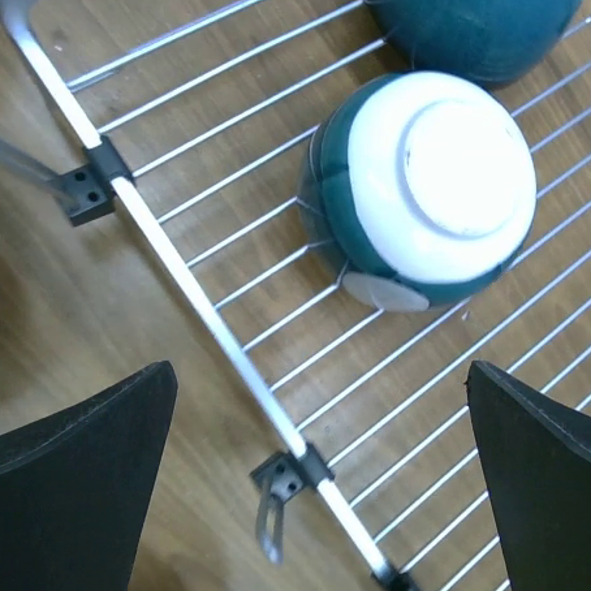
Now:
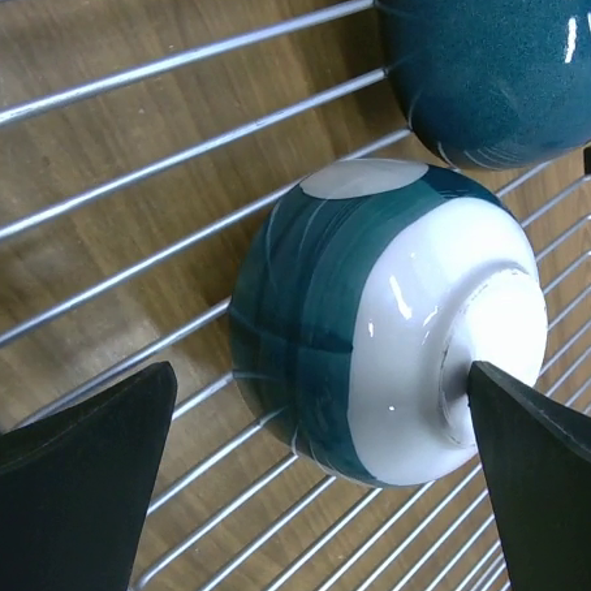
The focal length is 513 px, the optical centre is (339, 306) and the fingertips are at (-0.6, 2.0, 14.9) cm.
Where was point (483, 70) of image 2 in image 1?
[447, 10]
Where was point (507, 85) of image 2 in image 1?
[467, 11]
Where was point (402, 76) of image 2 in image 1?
[396, 38]
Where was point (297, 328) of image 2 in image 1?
[320, 170]
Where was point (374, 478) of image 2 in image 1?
[400, 275]
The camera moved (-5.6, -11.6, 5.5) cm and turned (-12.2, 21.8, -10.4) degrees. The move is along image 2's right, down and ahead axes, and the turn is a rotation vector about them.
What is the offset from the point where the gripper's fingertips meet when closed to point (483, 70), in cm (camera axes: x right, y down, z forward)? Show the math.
Match in image 1: (447, 10)
Lens distortion: small
With the camera's turn undone = (447, 10) rotated by (12.2, -21.8, 10.4) degrees = (321, -136)
Disparity in y = -136 - 70 = -206 px
Pixels from centre = -136 - 306 = -442 px
Depth = (focal length * move down - pixels from centre * move ahead) / disparity = (513 * (-11.6) - (-442) * 5.5) / (-206) = (-5950.8 - (-2431)) / (-206) = -3519.8 / (-206) = 17.1 cm
Right of the camera = (x - centre x) * depth / focal length = (483 - 339) * 17.1 / 513 = 4.8 cm
Down from the camera = (y - centre y) * depth / focal length = (70 - 306) * 17.1 / 513 = -7.9 cm
Offset = (right, down, depth) - fingertips = (4.8, -7.9, 17.1) - (-0.6, 2.0, 14.9) = (5.4, -9.9, 2.2) cm
Would the fingertips close on that exact spot? no
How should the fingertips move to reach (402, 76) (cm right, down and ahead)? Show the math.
Match in image 1: (396, 38)
Lens distortion: small
With the camera's turn undone = (396, 38) rotated by (12.2, -21.8, 10.4) degrees = (259, -127)
Disparity in y = -127 - 76 = -203 px
Pixels from centre = -127 - 306 = -433 px
Depth = (focal length * move down - pixels from centre * move ahead) / disparity = (513 * (-11.6) - (-433) * 5.5) / (-203) = (-5950.8 - (-2381.5)) / (-203) = -3569.3 / (-203) = 17.6 cm
Right of the camera = (x - centre x) * depth / focal length = (402 - 339) * 17.6 / 513 = 2.2 cm
Down from the camera = (y - centre y) * depth / focal length = (76 - 306) * 17.6 / 513 = -7.9 cm
Offset = (right, down, depth) - fingertips = (2.2, -7.9, 17.6) - (-0.6, 2.0, 14.9) = (2.8, -9.9, 2.7) cm
Would the fingertips close on that exact spot? no
